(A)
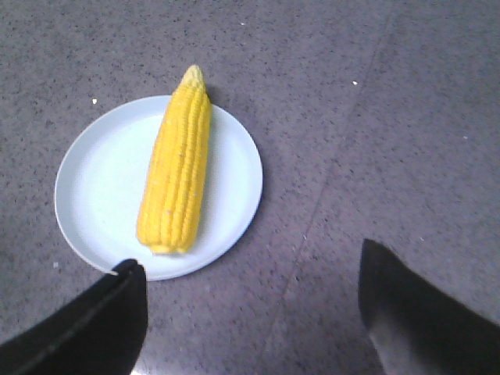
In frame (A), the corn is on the left.
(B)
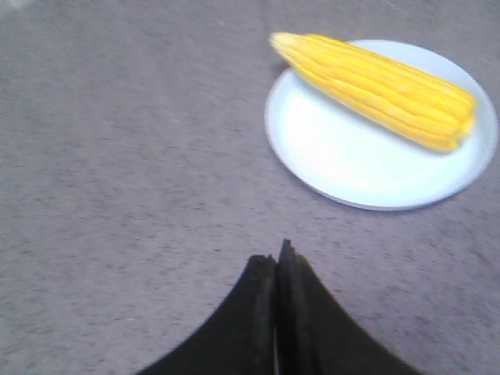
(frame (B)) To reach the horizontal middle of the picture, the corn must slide left.
